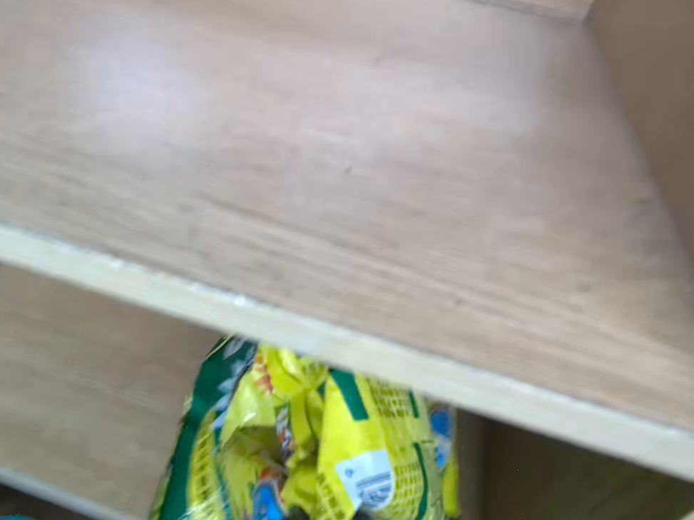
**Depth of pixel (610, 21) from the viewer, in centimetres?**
Maybe 22.2 cm.

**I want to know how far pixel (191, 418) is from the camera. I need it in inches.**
The depth is 8.1 in.

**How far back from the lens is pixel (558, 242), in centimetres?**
Roughly 12.5 cm.

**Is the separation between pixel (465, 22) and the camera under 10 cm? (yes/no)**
No

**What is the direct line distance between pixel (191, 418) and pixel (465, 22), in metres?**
About 0.217 m apart.

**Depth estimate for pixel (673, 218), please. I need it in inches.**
5.3 in.

